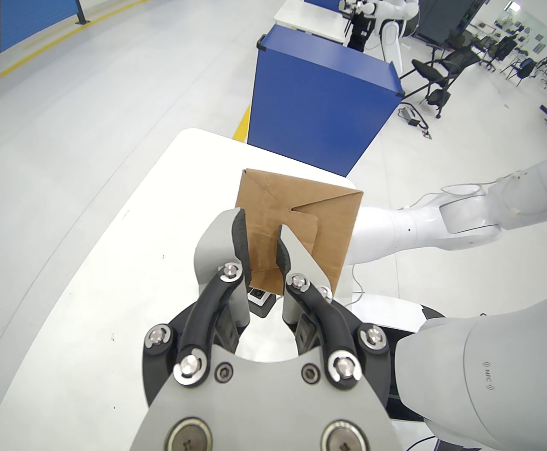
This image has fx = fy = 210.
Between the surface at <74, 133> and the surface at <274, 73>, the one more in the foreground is the surface at <274, 73>.
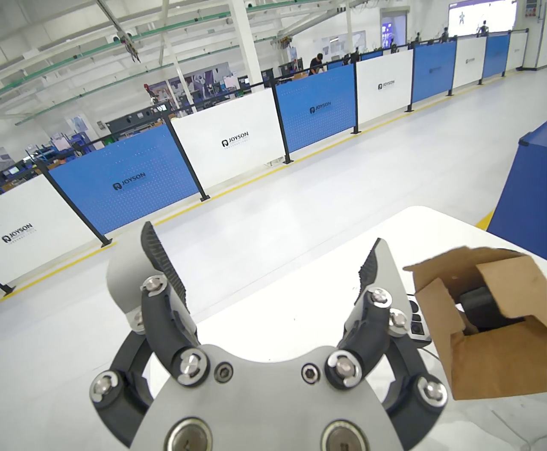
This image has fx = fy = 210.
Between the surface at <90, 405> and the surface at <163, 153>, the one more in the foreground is the surface at <90, 405>.
